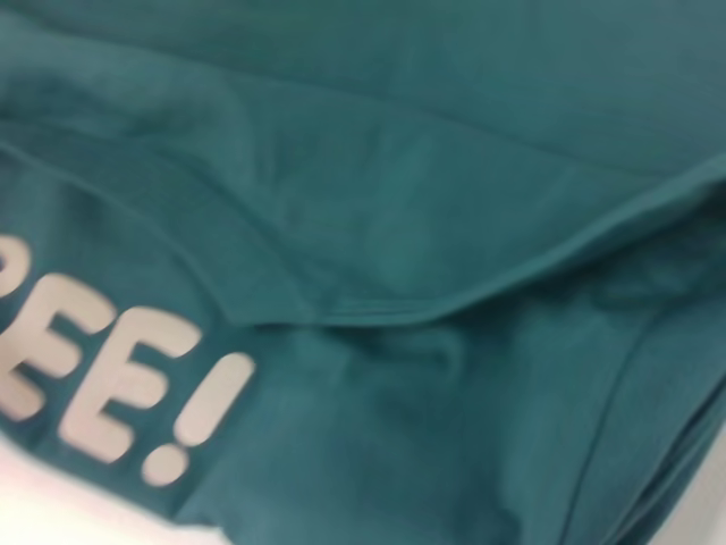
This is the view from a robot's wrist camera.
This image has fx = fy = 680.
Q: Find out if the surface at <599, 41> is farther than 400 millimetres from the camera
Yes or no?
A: No
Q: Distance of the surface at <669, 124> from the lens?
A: 251 millimetres
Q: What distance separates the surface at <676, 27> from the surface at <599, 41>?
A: 29 millimetres
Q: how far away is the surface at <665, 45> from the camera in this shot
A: 263 millimetres
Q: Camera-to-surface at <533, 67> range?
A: 270 millimetres
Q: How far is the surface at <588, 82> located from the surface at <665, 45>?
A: 32 millimetres
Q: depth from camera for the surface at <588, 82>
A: 263 millimetres
